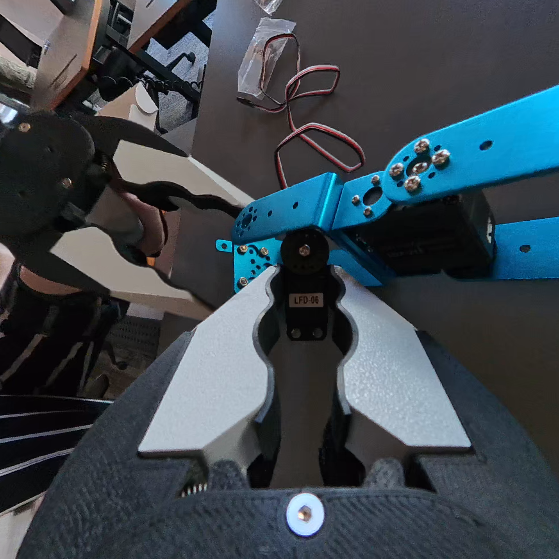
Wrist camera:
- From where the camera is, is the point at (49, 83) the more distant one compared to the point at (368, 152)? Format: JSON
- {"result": true}
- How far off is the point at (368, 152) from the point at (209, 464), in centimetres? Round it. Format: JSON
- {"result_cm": 18}
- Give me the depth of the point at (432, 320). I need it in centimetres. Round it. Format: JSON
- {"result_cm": 14}
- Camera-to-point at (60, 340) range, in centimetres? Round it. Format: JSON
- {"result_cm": 32}
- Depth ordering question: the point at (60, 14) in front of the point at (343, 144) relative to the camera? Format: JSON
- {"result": false}
